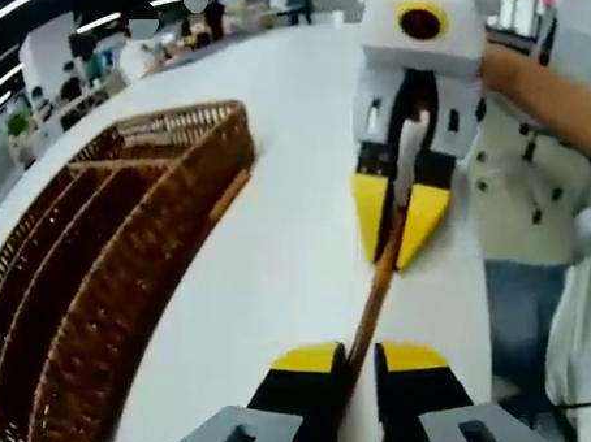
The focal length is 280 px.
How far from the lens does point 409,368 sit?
78 millimetres

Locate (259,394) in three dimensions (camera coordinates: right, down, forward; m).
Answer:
(-0.013, 0.053, 0.072)

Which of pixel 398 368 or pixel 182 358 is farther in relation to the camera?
pixel 182 358

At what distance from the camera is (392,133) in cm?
14.4

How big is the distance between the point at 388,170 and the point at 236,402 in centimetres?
14.5

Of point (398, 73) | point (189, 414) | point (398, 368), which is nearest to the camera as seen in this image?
point (398, 368)

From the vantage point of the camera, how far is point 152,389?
0.122 m

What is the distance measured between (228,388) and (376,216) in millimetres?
122

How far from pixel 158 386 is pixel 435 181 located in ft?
0.648

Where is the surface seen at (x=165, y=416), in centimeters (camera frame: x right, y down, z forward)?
(-7.3, 9.9, 10.5)

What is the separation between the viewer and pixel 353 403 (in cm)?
10.5

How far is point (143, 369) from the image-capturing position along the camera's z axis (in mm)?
136

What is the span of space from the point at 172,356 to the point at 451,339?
0.535 feet

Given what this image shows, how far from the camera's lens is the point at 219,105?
233 millimetres

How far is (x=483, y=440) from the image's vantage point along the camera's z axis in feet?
0.126

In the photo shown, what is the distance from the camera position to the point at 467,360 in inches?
4.32

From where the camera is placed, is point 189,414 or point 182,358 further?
point 182,358

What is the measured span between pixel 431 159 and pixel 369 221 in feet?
0.165

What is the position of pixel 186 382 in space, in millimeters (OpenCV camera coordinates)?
(-66, 89, 128)

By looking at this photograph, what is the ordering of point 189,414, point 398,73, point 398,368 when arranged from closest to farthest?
1. point 398,368
2. point 189,414
3. point 398,73

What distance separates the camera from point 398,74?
0.444 ft

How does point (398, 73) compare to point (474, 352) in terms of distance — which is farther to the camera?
point (398, 73)

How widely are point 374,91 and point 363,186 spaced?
5.8cm
